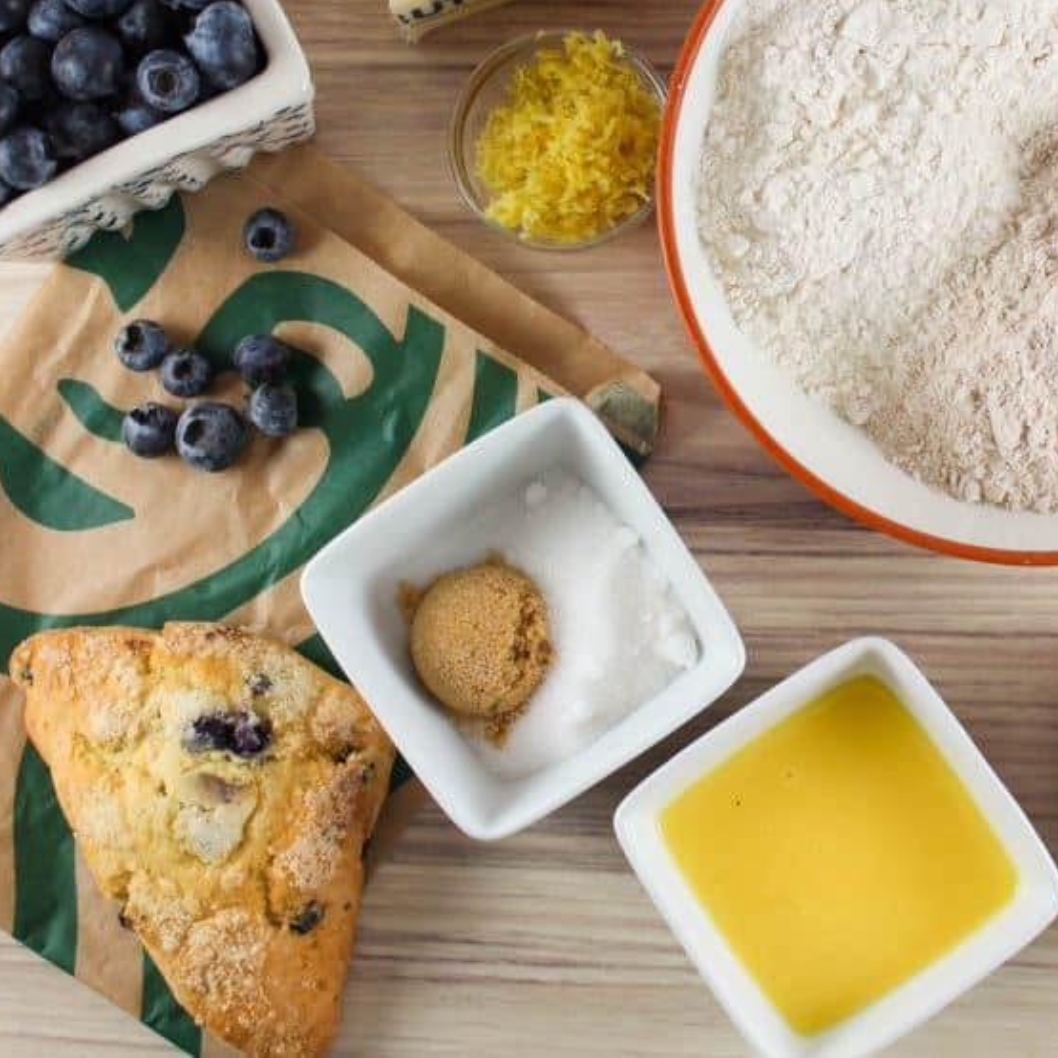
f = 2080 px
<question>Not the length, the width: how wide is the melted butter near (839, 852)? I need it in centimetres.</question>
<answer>Approximately 7.5cm.</answer>
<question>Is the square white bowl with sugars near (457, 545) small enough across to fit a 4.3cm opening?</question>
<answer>No.</answer>
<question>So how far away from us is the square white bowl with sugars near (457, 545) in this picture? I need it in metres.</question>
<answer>Approximately 0.558m.</answer>
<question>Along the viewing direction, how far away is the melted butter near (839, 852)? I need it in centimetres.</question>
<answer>Approximately 55.6cm.</answer>
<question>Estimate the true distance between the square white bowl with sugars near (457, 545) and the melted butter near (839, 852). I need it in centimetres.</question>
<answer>Approximately 13.2cm.</answer>
